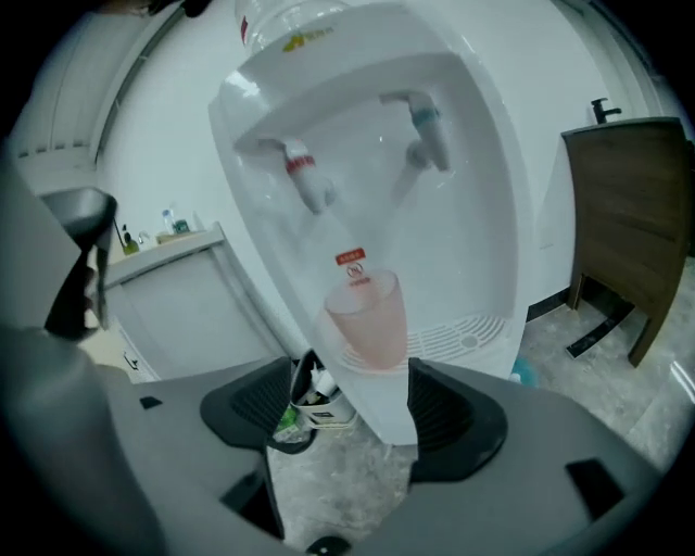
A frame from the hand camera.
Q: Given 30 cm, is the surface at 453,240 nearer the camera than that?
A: yes
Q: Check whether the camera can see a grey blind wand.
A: no
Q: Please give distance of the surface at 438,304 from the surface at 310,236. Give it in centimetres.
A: 18.0
